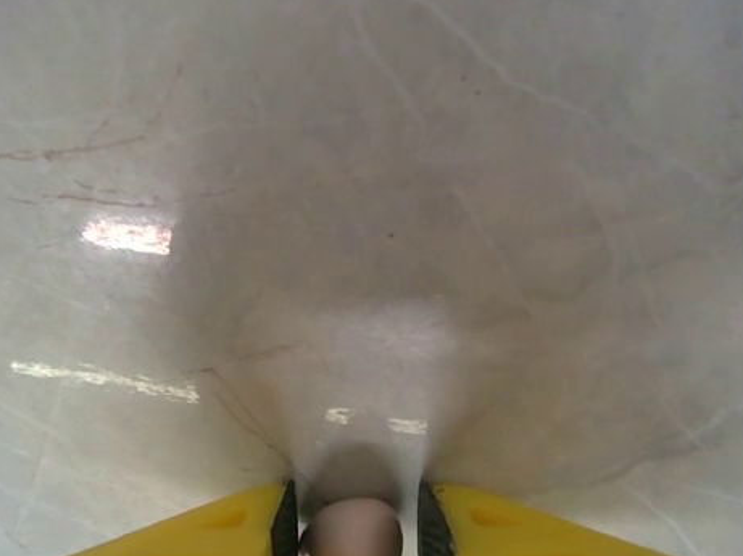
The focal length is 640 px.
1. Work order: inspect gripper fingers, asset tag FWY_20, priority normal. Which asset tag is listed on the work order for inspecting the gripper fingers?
The asset tag listed is FWY_20.
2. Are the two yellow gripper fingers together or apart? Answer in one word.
Apart
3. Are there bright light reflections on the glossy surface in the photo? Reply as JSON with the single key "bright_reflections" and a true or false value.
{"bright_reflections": true}
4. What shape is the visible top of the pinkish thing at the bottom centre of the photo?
Its visible top is rounded, like a dome.
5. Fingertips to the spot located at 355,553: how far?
It's 9 millimetres.
